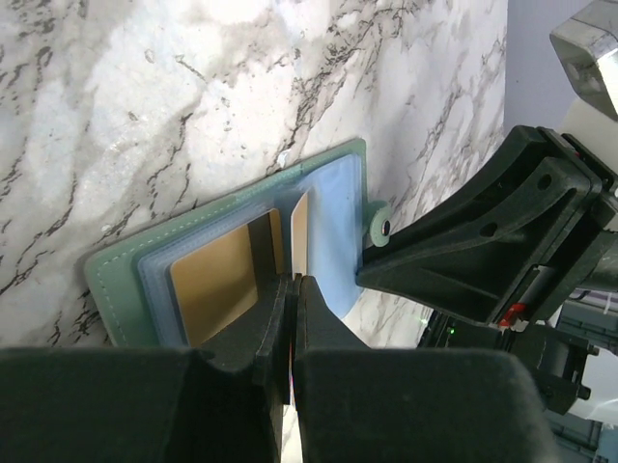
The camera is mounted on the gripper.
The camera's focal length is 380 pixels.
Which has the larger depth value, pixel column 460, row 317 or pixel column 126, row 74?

pixel column 460, row 317

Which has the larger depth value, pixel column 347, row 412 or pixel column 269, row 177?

pixel column 269, row 177

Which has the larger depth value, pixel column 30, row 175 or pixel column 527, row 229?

pixel column 527, row 229

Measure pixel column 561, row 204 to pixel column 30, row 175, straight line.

8 inches

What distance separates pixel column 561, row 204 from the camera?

7 inches

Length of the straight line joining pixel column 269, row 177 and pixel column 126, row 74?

3 inches

